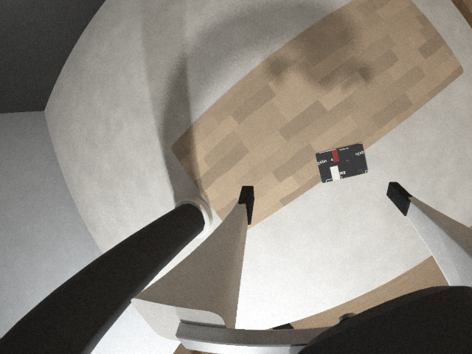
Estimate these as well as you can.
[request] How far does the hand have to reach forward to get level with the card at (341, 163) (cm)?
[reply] 21.8
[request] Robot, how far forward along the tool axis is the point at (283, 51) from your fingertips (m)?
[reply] 0.281
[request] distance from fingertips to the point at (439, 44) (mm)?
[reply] 418
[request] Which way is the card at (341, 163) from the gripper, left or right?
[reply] right
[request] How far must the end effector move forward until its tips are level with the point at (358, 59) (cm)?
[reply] 25.3
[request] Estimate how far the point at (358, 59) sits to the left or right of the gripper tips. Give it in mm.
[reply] 117 to the right
